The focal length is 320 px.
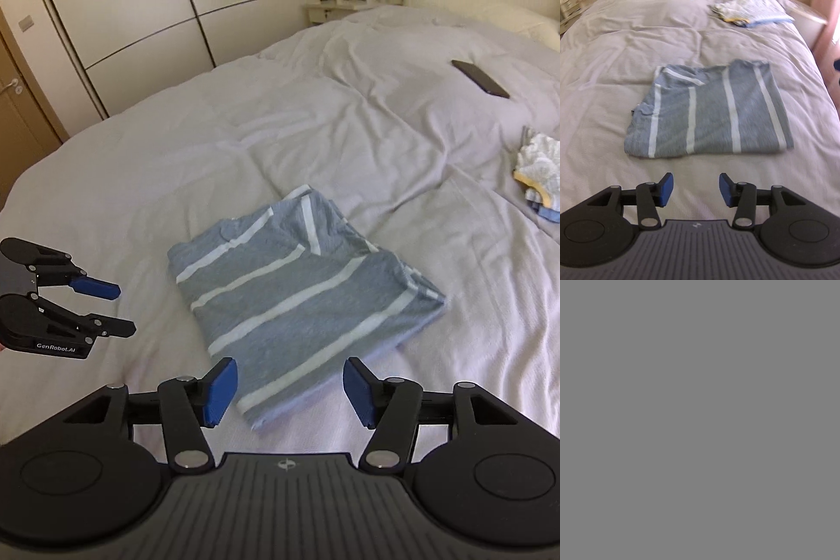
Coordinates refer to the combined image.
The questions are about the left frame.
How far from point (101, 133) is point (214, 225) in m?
0.773

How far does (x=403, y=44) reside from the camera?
2.089ft

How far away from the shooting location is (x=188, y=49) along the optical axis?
1300mm

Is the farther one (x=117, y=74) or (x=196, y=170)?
(x=117, y=74)

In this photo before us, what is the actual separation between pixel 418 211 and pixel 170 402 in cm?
42.6

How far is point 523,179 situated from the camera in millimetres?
387

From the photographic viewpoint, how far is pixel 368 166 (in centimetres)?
48.9

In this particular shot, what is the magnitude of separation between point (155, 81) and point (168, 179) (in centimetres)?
118.7

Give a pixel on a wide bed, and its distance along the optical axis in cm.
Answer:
(377, 112), 57.7 cm

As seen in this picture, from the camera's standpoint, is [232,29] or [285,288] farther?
[232,29]

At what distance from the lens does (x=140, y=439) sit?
0.285 meters

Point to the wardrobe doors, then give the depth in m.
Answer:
(127, 38), 1.098 m

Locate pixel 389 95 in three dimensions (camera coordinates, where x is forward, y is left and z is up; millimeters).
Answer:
(588, -233, 403)

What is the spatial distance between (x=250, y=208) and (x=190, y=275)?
0.463 feet

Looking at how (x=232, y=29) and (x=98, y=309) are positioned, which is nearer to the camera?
(x=98, y=309)

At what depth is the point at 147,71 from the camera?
1275mm

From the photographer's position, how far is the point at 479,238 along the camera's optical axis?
0.367 m

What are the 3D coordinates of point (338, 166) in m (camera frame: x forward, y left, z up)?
(0.504, -0.096, 0.188)

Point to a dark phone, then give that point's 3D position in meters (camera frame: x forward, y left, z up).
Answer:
[480, 78], at (0.519, -0.454, 0.468)

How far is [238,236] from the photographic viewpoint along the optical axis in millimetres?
457
